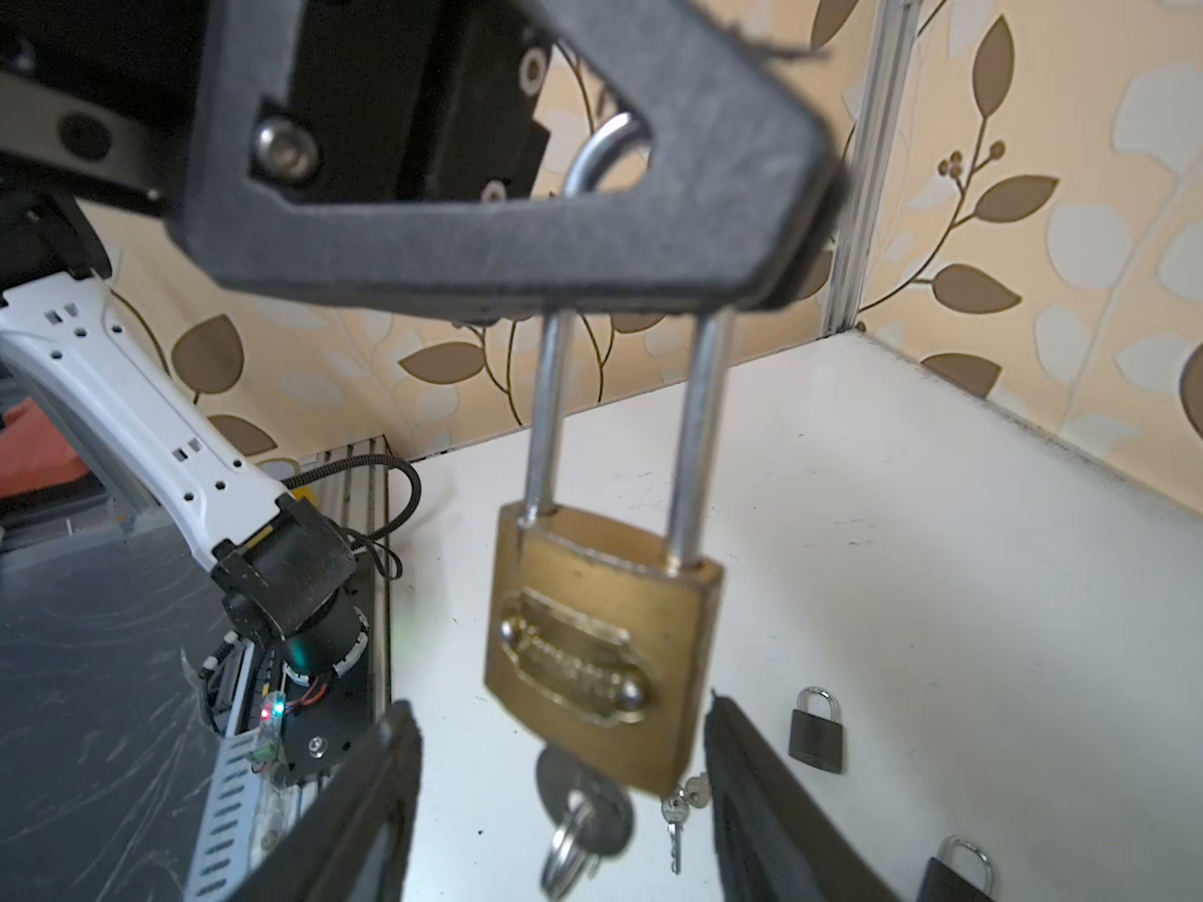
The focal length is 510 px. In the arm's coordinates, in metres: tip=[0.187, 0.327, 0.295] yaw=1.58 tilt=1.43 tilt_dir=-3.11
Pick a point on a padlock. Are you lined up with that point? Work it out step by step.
Padlock: at (596, 656)
Going straight down, the gripper lands at: (557, 727)
Gap right in the image ≈ 0.010 m
Gap up in the image ≈ -0.013 m (as if seen from straight overhead; perspective puts the point's pixel above the landing spot)
Image right, in the arm's axes = (cos(yaw), sin(yaw)) = (cos(1.58), sin(1.58)) = (-0.009, 1.000)
Image up, in the arm's axes = (-sin(yaw), cos(yaw)) = (-1.000, -0.009)
Move = gap right × image right + gap up × image up = 0.010 × (-0.009, 1.000) + (-0.013) × (-1.000, -0.009) = (0.013, 0.010) m
Target = tip + move = (0.187, 0.327) + (0.013, 0.010) = (0.200, 0.337) m
Distance to move = √(0.013² + 0.010²) = 0.016 m
Lined up (within 0.02 m)? 0.016 < 0.02, so yes
